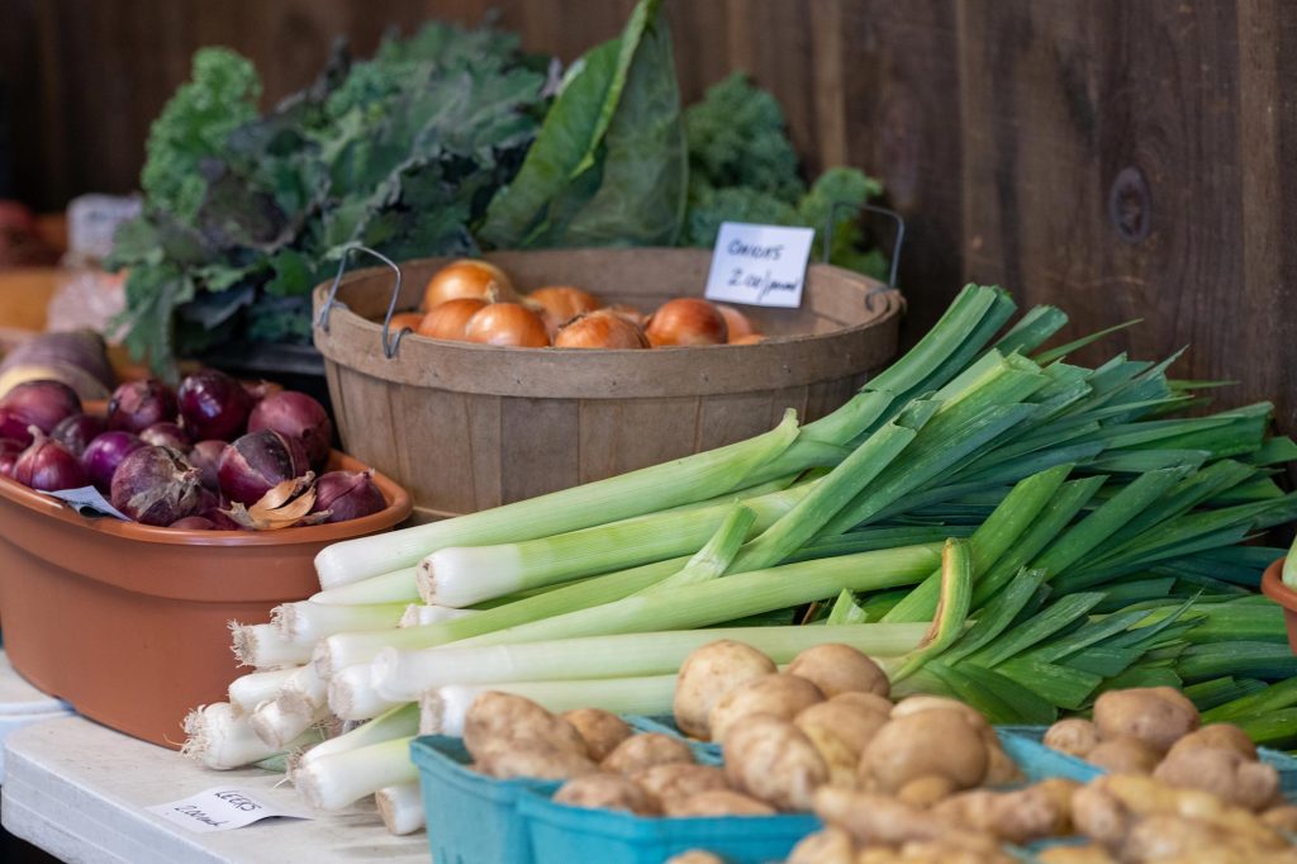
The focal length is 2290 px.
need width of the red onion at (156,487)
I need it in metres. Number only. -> 0.07
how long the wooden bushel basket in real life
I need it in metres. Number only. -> 0.45
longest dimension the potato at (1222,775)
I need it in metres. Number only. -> 0.07
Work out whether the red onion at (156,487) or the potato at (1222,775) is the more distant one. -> red onion
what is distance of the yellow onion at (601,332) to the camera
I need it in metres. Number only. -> 1.87
